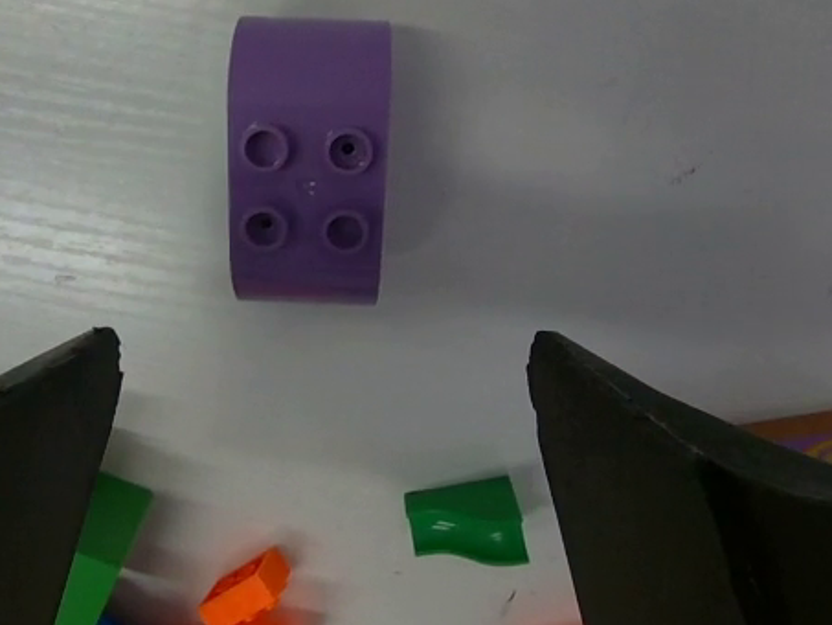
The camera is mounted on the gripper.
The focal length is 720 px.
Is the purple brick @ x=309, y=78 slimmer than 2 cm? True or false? False.
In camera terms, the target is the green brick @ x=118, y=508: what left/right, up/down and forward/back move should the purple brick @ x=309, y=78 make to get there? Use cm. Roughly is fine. 6 cm left, 11 cm down, 6 cm forward.
